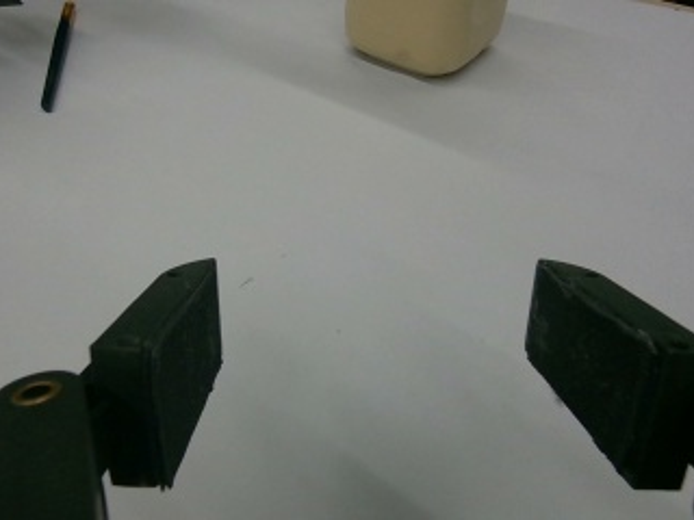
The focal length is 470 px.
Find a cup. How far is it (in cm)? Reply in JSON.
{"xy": [426, 33], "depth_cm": 26.3}
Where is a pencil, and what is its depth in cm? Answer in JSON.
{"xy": [57, 57], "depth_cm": 29.7}
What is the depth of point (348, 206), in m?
0.214
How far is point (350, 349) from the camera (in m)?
0.166
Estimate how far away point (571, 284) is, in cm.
8.7
